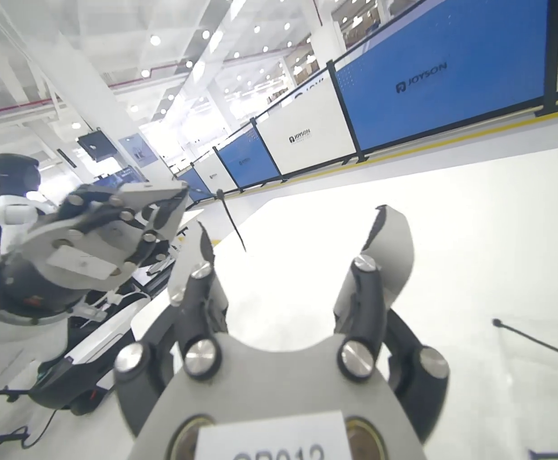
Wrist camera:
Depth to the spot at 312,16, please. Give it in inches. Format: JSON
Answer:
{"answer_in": 223.6}
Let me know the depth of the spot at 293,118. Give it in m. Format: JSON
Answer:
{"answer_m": 2.611}
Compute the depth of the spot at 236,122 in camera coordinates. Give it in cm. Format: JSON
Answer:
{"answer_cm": 652.0}
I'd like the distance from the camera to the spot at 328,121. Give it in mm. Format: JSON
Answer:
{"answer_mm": 2377}
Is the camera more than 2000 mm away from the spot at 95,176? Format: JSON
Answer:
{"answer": true}
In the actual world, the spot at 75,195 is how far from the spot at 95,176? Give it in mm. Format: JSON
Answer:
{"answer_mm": 6421}
